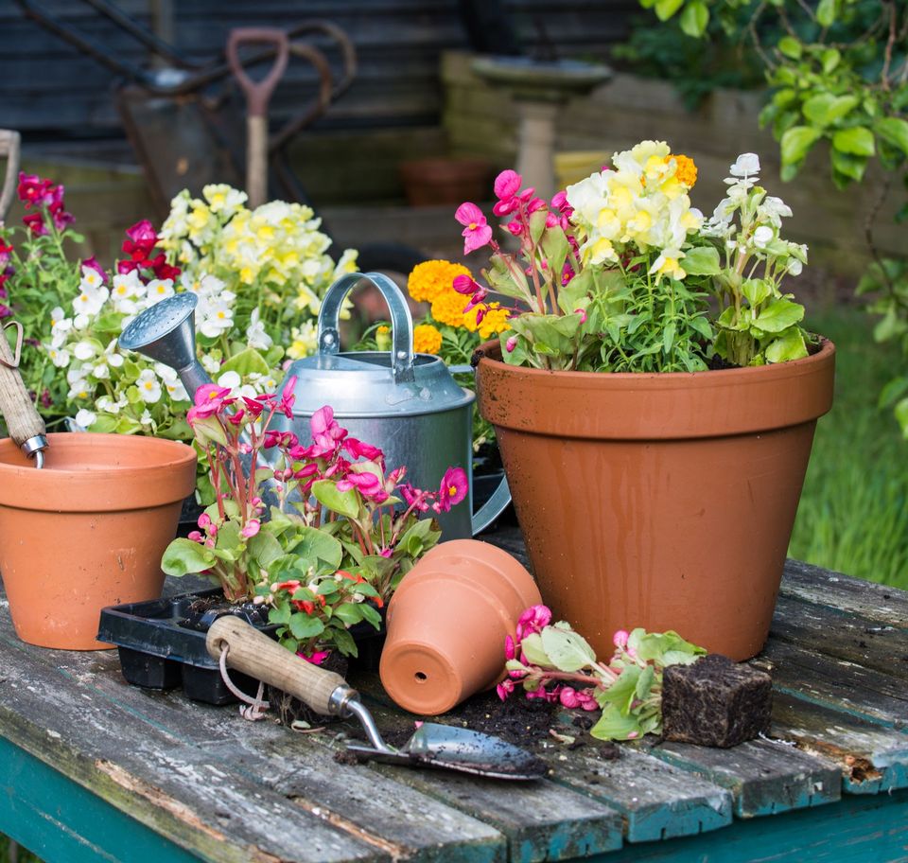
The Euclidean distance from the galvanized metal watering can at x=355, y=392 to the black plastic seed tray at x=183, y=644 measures 0.30m.
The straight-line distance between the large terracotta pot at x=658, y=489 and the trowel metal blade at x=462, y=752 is 0.28m.
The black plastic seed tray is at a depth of 1.67m.
